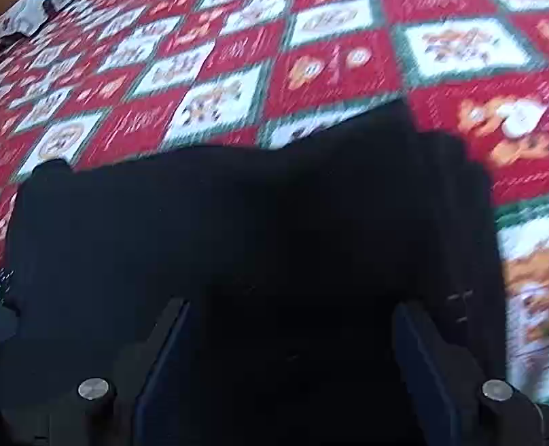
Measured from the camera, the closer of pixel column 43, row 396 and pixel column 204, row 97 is pixel column 43, row 396.
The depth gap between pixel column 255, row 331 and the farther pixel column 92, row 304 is 3.3 cm.
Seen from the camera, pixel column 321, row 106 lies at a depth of 25.0 cm.
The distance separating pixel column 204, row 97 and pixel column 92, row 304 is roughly 20.6 cm.
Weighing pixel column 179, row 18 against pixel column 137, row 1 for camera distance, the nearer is pixel column 179, row 18.
